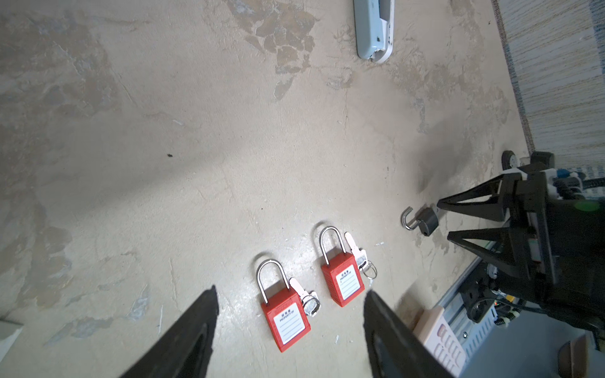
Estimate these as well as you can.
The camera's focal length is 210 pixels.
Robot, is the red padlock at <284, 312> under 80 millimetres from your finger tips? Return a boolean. false
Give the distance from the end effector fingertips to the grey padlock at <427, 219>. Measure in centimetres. about 30.9 centimetres
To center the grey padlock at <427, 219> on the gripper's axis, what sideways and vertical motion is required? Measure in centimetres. right by 21.2 centimetres, then down by 10.3 centimetres
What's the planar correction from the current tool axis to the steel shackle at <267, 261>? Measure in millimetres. left by 22 millimetres, then down by 81 millimetres
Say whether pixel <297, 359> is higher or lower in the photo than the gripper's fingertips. lower
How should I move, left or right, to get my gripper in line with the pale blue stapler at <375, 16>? right
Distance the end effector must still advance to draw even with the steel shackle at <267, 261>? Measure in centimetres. about 10.3 centimetres
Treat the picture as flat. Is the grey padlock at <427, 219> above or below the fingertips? above
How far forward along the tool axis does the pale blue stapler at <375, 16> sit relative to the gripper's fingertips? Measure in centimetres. about 26.6 centimetres
